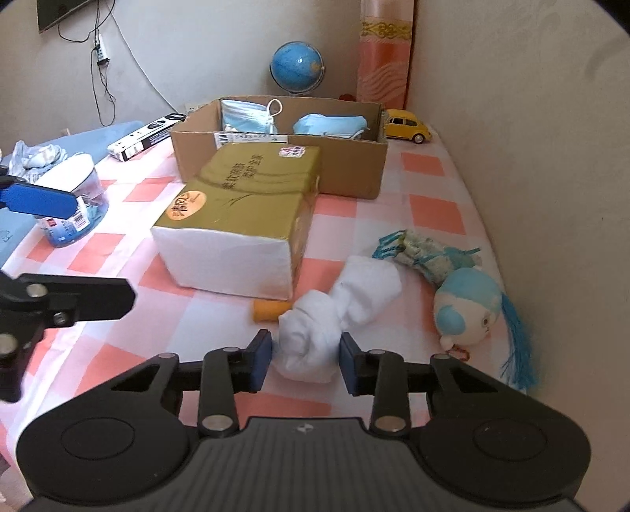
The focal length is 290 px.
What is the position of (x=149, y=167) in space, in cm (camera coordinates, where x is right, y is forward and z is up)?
(-22.5, 36.1, 14.8)

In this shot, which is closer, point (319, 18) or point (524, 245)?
point (524, 245)

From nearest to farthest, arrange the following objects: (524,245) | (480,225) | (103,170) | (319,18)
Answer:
1. (524,245)
2. (480,225)
3. (103,170)
4. (319,18)

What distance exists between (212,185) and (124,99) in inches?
63.03

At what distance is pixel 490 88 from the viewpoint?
0.240 metres

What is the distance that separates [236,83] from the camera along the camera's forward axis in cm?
112.1

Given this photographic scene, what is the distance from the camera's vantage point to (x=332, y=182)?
0.279 meters

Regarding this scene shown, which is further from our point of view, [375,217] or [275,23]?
[275,23]

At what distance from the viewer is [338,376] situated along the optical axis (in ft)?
0.540

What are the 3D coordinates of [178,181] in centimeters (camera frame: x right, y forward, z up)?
(-15.5, 32.2, 10.8)

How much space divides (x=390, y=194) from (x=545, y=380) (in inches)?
9.13

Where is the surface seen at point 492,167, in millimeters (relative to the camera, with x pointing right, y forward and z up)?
(200, 255, 110)

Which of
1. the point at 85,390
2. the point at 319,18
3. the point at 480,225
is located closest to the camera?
the point at 85,390

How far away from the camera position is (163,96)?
3.850 ft

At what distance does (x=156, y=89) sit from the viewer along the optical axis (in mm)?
1143

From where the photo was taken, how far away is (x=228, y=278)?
0.193 meters

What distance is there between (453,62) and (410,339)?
0.453m

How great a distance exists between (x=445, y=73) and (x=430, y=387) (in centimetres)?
53.4

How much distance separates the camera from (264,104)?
34.9 centimetres

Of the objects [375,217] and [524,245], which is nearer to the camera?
[524,245]

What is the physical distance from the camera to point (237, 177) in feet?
0.670

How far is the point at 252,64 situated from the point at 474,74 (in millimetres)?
1104

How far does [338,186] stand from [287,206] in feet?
0.384
